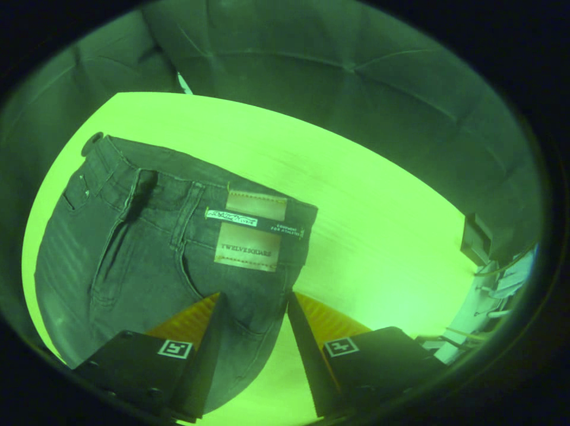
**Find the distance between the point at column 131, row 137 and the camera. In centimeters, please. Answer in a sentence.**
The camera is 16.1 centimetres from the point at column 131, row 137.

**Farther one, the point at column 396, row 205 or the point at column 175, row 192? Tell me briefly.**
The point at column 396, row 205.

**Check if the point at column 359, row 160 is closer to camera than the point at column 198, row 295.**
No.

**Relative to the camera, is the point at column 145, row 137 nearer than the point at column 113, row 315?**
No.

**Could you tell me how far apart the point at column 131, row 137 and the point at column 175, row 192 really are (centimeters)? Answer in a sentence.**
They're about 13.6 centimetres apart.

